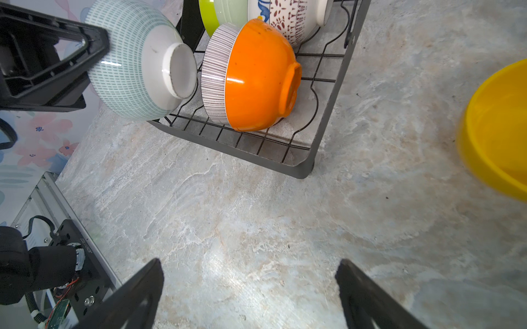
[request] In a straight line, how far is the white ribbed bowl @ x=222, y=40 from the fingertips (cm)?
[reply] The white ribbed bowl @ x=222, y=40 sits 20.5 centimetres from the gripper's fingertips.
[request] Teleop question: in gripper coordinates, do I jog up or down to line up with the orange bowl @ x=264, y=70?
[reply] To aim directly at the orange bowl @ x=264, y=70, the end effector must shift, in its own frame, up.
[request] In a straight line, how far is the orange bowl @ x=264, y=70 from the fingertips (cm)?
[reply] The orange bowl @ x=264, y=70 sits 17.0 centimetres from the gripper's fingertips.
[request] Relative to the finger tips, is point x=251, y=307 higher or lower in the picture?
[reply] In the picture, point x=251, y=307 appears lower than the finger tips.
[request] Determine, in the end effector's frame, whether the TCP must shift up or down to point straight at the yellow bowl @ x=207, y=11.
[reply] In the end effector's frame, the vertical direction toward the yellow bowl @ x=207, y=11 is up.
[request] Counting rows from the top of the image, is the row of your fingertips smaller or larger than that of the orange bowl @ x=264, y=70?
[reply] The row number is larger for the fingertips.
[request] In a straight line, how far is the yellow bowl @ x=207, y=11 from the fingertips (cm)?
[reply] The yellow bowl @ x=207, y=11 sits 31.3 centimetres from the gripper's fingertips.
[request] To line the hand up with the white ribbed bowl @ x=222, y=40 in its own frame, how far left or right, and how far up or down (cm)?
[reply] The in-plane displacement from the gripper axis to the white ribbed bowl @ x=222, y=40 amounts to 3.3 centimetres left and 11.1 centimetres up.
